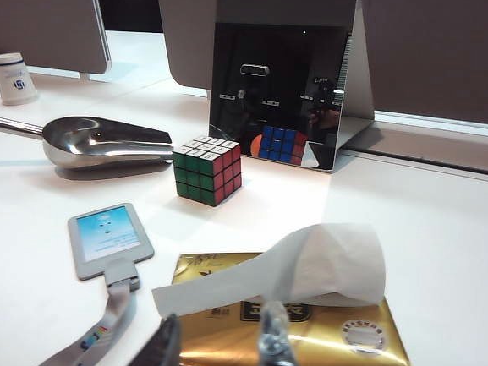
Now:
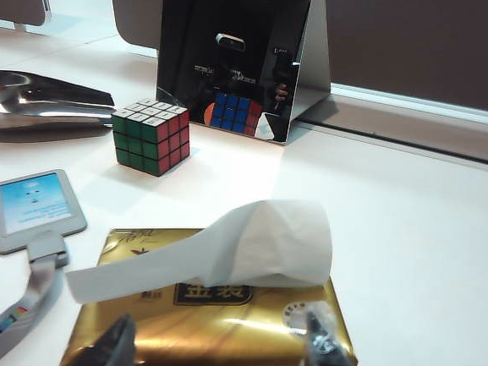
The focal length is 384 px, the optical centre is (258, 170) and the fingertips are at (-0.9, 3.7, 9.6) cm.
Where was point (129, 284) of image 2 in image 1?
[201, 301]
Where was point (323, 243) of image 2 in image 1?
[377, 263]
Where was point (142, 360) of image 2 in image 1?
out of view
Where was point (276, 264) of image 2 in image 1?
[333, 283]
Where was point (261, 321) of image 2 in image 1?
[321, 337]
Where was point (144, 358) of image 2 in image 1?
out of view
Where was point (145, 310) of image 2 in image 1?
[216, 325]
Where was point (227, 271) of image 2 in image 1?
[287, 290]
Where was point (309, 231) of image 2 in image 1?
[362, 252]
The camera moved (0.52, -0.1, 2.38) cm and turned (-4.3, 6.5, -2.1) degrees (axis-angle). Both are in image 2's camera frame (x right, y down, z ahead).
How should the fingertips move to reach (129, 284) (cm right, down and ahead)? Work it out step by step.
In image 1: (201, 301)
Lens distortion: small
Without the rotation = (201, 301) rotated by (4.3, -6.5, 2.1) degrees = (153, 269)
Parallax in x = 153 − 129 = 24 px
Pixels from centre = 153 − 258 = -105 px
Depth = (focal length × move right − pixels from centre × move ahead) / parallax = (384 × 0.52 − (-105) × 2.38) / 24 = (199.68 − (-249.9)) / 24 = 449.58 / 24 = 18.7 cm
Right of the camera = (x − centre x) × depth / focal length = (129 − 258) × 18.7 / 384 = -6.3 cm
Down from the camera = (y − centre y) × depth / focal length = (284 − 170) × 18.7 / 384 = 5.6 cm
From the fingertips = (right, down, depth) − fingertips = (-6.3, 5.6, 18.7) − (-0.9, 3.7, 9.6) = (-5.4, 1.9, 9.1) cm
Between the fingers? no
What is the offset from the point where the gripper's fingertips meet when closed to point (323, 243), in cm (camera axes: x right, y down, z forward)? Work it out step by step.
In image 1: (377, 263)
Lens distortion: small
Without the rotation = (377, 263) rotated by (4.3, -6.5, 2.1) degrees = (326, 234)
Parallax in y = 234 − 243 = -9 px, too small to triangulate
Depth by eye ≈ 20.1 cm
Right of the camera = (x − centre x) × depth / focal length = (323 − 258) × 20.1 / 384 = 3.4 cm
Down from the camera = (y − centre y) × depth / focal length = (243 − 170) × 20.1 / 384 = 3.8 cm
From the fingertips = (right, down, depth) − fingertips = (3.4, 3.8, 20.1) − (-0.9, 3.7, 9.6) = (4.3, 0.1, 10.5) cm
Between the fingers? no
